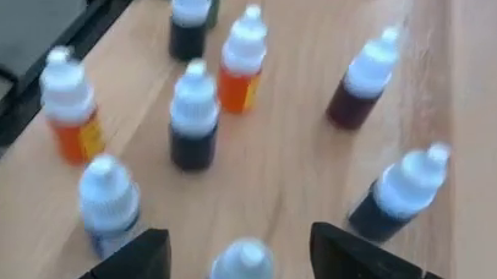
<question>which direction does the small white-capped bottle near (x=108, y=187) need to go to line up with the gripper, right or left as seen in the picture?</question>
<answer>right</answer>
<question>As seen in this image, should the gripper go up or down to move toward the small white-capped bottle near (x=108, y=187)?</question>
<answer>up</answer>
<question>With the small dark food coloring bottle near (x=402, y=192) as the goal, is the required motion of the small white-capped bottle near (x=108, y=187) to the left or to the right in the image?</question>
<answer>right</answer>
